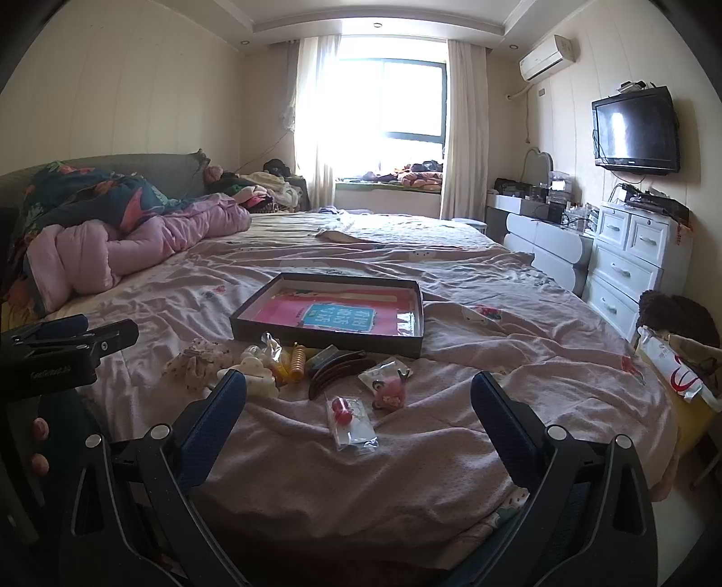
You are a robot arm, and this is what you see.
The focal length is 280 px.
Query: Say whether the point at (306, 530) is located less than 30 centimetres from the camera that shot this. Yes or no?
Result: Yes
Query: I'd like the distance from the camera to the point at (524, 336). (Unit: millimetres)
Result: About 421 millimetres
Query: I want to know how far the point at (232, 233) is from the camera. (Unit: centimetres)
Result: About 131.8 centimetres
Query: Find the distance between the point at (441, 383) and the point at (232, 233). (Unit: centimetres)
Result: About 132.6 centimetres
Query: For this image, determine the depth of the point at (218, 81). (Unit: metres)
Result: About 2.078 metres
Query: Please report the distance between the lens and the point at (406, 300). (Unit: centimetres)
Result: About 56.8 centimetres
